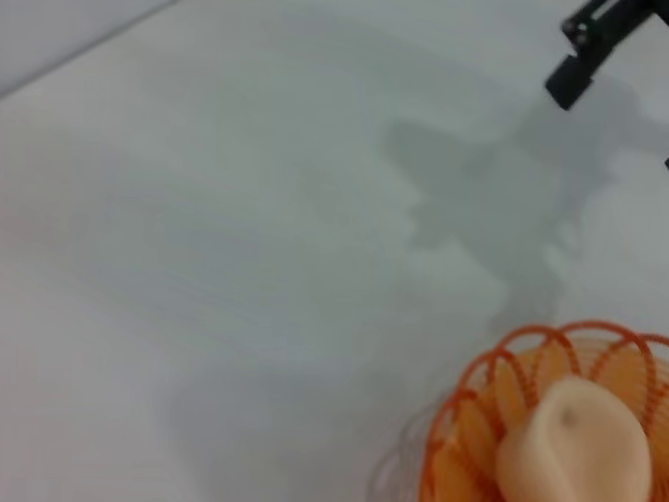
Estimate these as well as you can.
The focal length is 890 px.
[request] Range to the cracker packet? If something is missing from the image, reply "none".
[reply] none
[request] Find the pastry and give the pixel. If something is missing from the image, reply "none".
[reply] (574, 463)
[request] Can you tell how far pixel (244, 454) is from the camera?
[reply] Roughly 365 millimetres.
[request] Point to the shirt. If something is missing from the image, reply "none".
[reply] none
